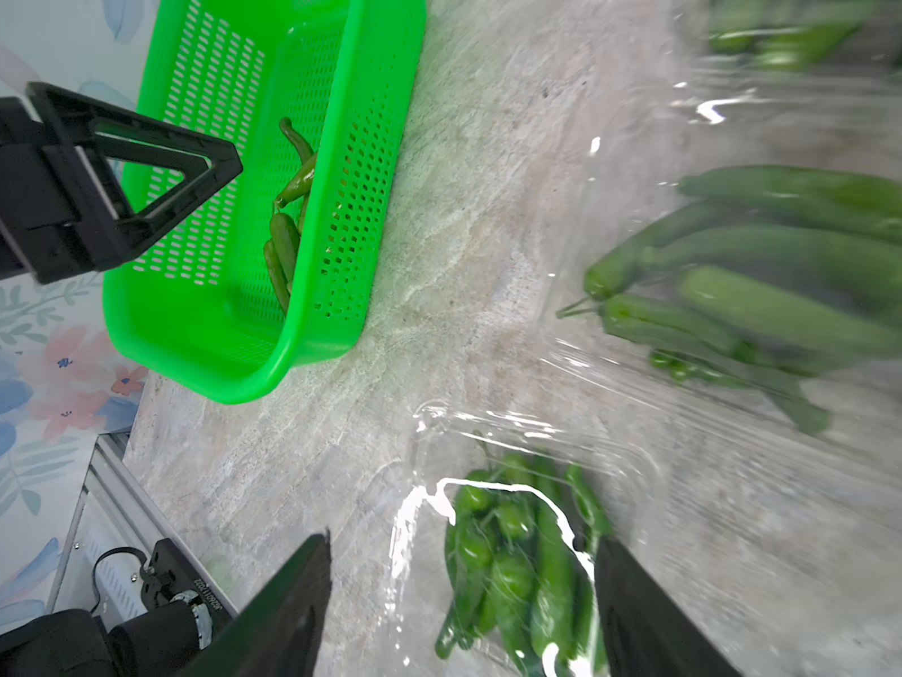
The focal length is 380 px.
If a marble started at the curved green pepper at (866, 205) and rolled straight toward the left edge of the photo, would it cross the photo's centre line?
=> Yes
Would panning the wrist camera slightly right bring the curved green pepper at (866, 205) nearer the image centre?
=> Yes
